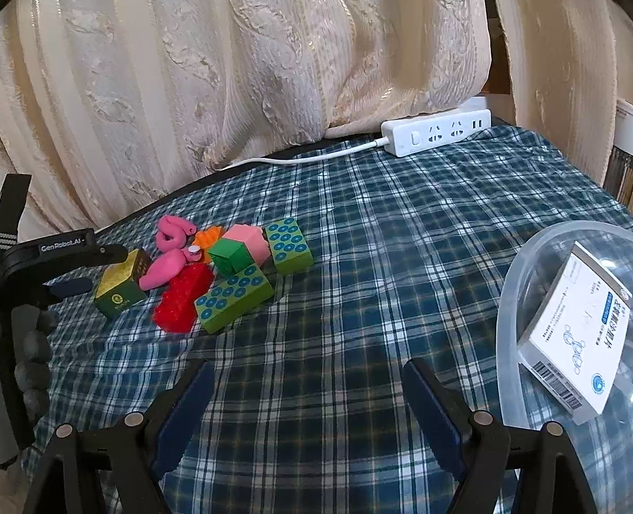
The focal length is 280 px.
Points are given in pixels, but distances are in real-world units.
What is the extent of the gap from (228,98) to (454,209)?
1.090 ft

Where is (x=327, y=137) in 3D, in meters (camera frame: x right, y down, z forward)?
(0.017, -0.185, 0.404)

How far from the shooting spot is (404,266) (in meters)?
0.191

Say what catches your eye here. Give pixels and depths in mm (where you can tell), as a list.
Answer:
- red brick [183, 300]: 202 mm
- white power strip [435, 136]: 323 mm
- cream curtain [219, 59]: 321 mm
- white medicine box [579, 329]
- clear plastic tub [517, 275]

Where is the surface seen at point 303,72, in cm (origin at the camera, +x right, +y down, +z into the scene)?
(-1.5, -23.6, 29.8)

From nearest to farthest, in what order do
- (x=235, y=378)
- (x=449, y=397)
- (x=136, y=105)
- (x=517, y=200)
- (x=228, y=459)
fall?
(x=449, y=397) → (x=228, y=459) → (x=235, y=378) → (x=517, y=200) → (x=136, y=105)

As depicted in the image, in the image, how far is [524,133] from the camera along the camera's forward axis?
29.9cm

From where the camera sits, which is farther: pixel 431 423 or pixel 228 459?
pixel 228 459

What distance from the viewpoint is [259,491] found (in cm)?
10.2

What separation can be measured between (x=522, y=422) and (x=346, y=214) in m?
0.220

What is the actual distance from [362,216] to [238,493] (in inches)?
9.24

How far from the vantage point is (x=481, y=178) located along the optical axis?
0.830 ft

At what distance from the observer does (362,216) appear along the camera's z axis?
0.251 meters

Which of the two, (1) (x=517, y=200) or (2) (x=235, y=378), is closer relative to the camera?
(2) (x=235, y=378)

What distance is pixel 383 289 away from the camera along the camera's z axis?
18.1cm

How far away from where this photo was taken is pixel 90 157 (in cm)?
38.0

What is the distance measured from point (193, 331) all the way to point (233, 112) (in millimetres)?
312

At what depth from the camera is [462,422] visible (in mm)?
62
